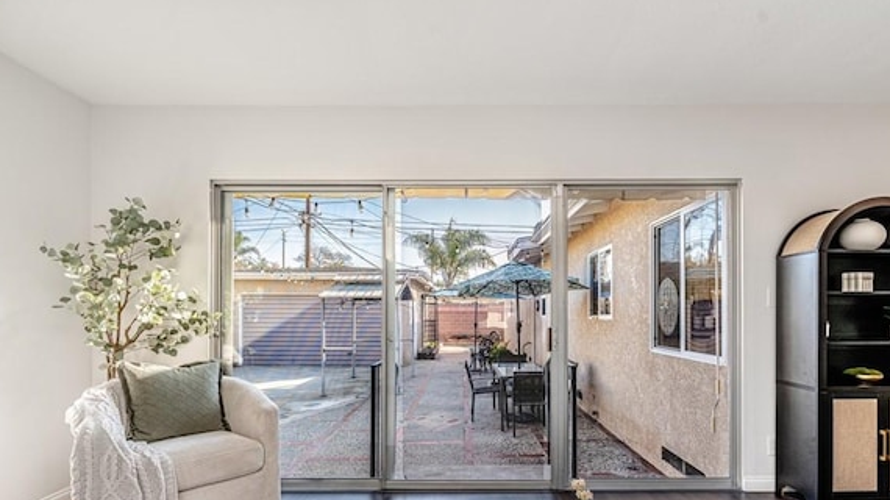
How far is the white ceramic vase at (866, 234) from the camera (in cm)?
303.1
